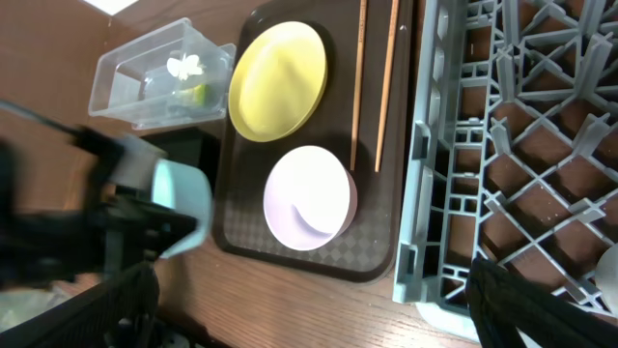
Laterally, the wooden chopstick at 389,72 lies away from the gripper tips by 10 cm right.
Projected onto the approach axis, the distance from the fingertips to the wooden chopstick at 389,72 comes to 31 cm.
